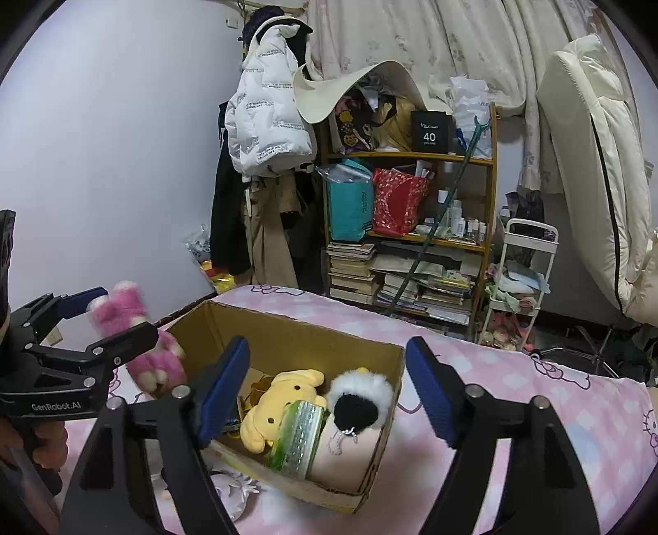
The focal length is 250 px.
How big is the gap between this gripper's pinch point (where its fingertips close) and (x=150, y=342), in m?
0.116

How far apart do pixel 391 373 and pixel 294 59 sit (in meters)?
1.169

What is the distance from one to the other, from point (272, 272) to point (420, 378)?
3.744ft

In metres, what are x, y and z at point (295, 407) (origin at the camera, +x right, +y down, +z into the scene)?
(-0.027, 0.112, 0.190)

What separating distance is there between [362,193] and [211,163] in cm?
79.1

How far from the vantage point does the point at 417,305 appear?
1.040 metres

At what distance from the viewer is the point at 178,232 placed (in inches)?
41.97

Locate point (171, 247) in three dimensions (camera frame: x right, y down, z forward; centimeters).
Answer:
(-75.4, -12.7, 105.3)

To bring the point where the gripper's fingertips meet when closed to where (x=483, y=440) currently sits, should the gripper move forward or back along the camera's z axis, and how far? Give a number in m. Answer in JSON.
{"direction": "back", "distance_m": 0.083}

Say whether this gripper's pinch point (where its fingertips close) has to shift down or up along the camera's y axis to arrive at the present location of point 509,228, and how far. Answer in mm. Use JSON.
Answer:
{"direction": "up", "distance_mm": 174}

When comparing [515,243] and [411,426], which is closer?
[411,426]

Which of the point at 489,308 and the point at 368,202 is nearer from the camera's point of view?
the point at 489,308

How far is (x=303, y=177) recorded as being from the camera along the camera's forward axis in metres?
1.144

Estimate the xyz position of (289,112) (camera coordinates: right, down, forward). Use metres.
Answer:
(-0.130, -0.544, 0.728)

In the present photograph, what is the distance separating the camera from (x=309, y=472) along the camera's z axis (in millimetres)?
160

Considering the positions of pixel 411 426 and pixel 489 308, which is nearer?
pixel 411 426

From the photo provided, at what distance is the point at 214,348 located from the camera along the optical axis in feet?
1.025

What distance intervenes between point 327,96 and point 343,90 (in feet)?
0.278

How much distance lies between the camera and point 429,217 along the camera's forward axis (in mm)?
1005

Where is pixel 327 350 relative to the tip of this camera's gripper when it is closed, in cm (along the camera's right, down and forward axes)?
(-0.2, 4.2, 12.5)

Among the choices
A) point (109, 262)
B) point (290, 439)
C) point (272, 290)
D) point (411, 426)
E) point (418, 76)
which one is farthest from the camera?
point (418, 76)

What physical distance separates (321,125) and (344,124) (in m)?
0.096

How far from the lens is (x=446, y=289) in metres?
0.956

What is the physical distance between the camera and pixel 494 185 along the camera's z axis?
2.269ft

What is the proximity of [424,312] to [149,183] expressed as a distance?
1.351 meters

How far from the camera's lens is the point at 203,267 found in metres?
1.099

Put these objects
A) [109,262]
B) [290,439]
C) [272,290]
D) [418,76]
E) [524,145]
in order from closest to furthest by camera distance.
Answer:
[290,439]
[272,290]
[524,145]
[109,262]
[418,76]
